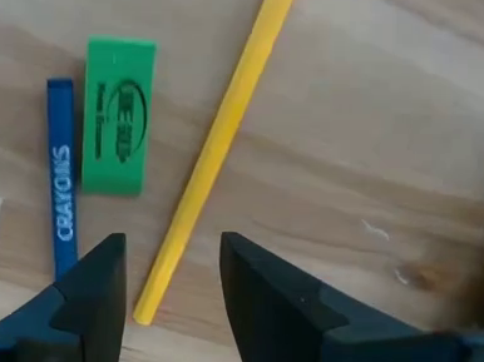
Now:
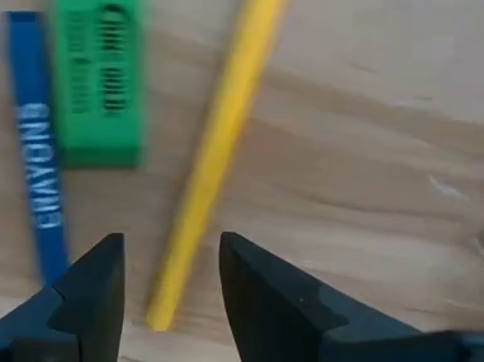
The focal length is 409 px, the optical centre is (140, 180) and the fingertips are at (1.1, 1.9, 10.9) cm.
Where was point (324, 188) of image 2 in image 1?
[281, 222]
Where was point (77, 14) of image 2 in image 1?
[102, 84]
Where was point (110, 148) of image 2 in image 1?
[118, 182]
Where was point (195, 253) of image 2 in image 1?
[177, 264]
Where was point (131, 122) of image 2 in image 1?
[136, 165]
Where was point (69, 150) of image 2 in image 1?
[84, 183]
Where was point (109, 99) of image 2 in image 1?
[121, 148]
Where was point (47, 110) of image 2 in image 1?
[72, 153]
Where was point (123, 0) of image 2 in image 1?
[139, 78]
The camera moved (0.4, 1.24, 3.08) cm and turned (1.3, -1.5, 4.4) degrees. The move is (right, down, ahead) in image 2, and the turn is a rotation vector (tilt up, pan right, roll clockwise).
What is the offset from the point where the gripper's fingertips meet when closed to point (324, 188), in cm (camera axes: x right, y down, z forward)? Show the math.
In image 1: (281, 222)
Lens distortion: small
With the camera's turn undone = (281, 222) rotated by (-1.3, 1.5, -4.4) degrees = (297, 220)
Disparity in y = 220 − 188 = 32 px
Pixels from centre = 220 − 180 = 40 px
Depth = (focal length × move down − pixels from centre × move ahead) / disparity = (409 × 1.24 − 40 × 3.08) / 32 = (507.16 − 123.2) / 32 = 383.96 / 32 = 12.0 cm
Right of the camera = (x − centre x) × depth / focal length = (324 − 140) × 12.0 / 409 = 5.4 cm
Down from the camera = (y − centre y) × depth / focal length = (188 − 180) × 12.0 / 409 = 0.2 cm
Offset = (right, down, depth) − fingertips = (5.4, 0.2, 12.0) − (1.1, 1.9, 10.9) = (4.3, -1.7, 1.1) cm
Between the fingers? no
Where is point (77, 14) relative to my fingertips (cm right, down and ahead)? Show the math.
In image 1: (102, 84)
Lens distortion: small
With the camera's turn undone = (102, 84) rotated by (-1.3, 1.5, -4.4) degrees = (106, 97)
Disparity in y = 97 − 14 = 83 px
Pixels from centre = 97 − 180 = -83 px
Depth = (focal length × move down − pixels from centre × move ahead) / disparity = (409 × 1.24 − (-83) × 3.08) / 83 = (507.16 − (-255.64)) / 83 = 762.8 / 83 = 9.2 cm
Right of the camera = (x − centre x) × depth / focal length = (77 − 140) × 9.2 / 409 = -1.4 cm
Down from the camera = (y − centre y) × depth / focal length = (14 − 180) × 9.2 / 409 = -3.7 cm
Offset = (right, down, depth) − fingertips = (-1.4, -3.7, 9.2) − (1.1, 1.9, 10.9) = (-2.5, -5.6, -1.7) cm
Between the fingers? no
